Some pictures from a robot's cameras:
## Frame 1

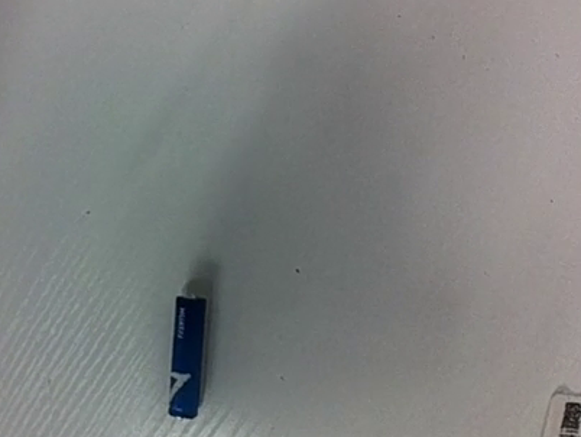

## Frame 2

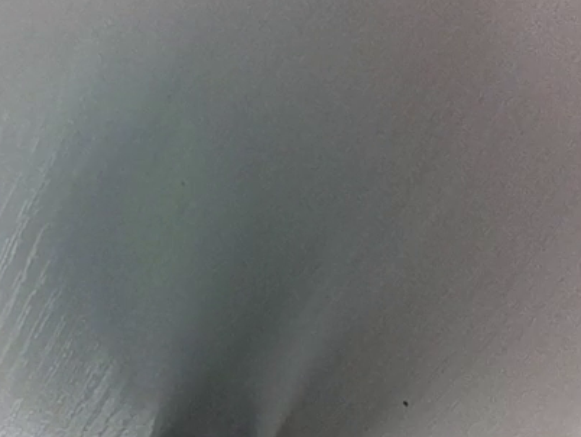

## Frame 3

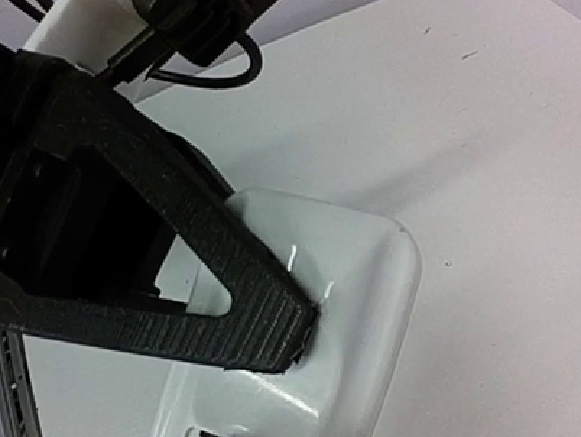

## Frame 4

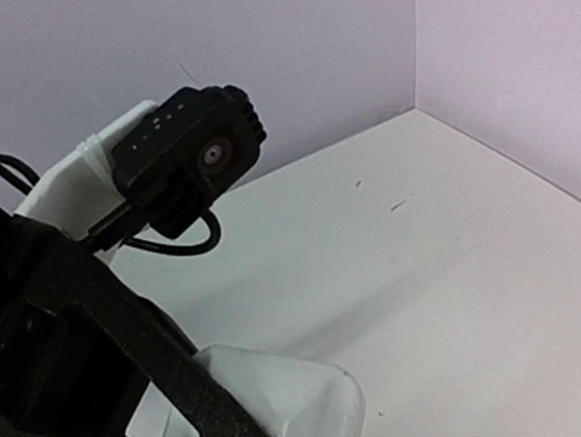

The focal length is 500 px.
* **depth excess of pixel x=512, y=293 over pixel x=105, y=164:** 29.1 centimetres
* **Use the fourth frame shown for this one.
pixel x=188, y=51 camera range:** 54.0 centimetres
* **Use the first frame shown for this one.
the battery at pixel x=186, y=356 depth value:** 16.0 centimetres
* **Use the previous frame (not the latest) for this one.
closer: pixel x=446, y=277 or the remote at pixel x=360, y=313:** the remote at pixel x=360, y=313
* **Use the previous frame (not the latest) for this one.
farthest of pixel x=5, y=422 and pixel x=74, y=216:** pixel x=5, y=422
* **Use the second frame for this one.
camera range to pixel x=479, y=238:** 8.1 centimetres
